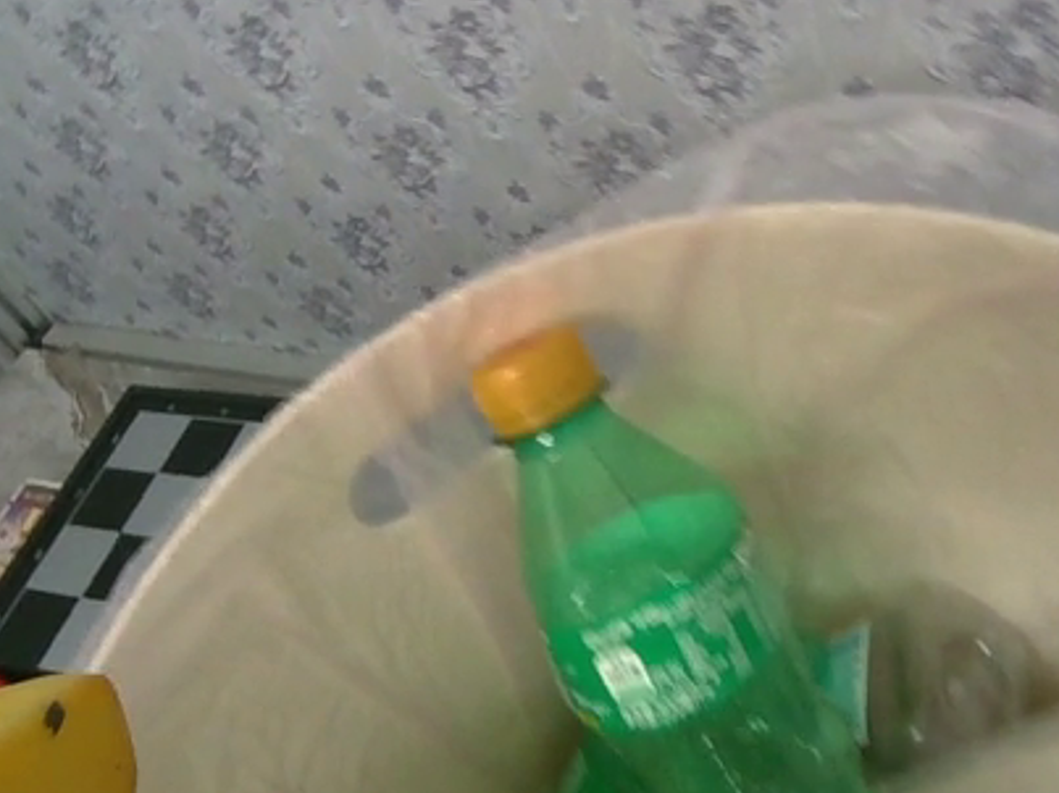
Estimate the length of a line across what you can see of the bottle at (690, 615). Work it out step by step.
Real size ≈ 5.7 cm
Endpoints: (560, 679), (768, 578)
Size in the image = √((768 - 560)² + (679 - 578)²) = 231 px
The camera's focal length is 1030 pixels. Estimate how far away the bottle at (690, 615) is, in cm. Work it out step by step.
Depth = focal length · real size / size in the image = 1030 · 5.7 / 231 = 25.4 cm
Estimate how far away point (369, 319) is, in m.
0.659
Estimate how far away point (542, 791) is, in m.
0.352
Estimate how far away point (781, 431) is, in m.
0.304
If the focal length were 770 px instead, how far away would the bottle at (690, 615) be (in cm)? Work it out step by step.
Depth = focal length · real size / size in the image = 770 · 5.7 / 231 = 19.0 cm
